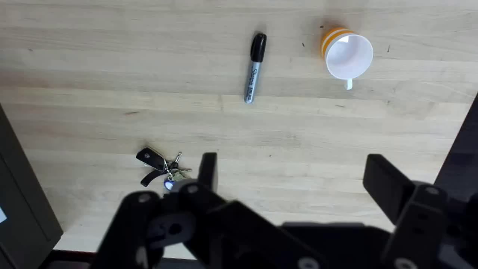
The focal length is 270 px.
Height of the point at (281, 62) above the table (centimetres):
0.0
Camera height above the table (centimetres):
53.8
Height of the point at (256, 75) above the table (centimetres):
1.7
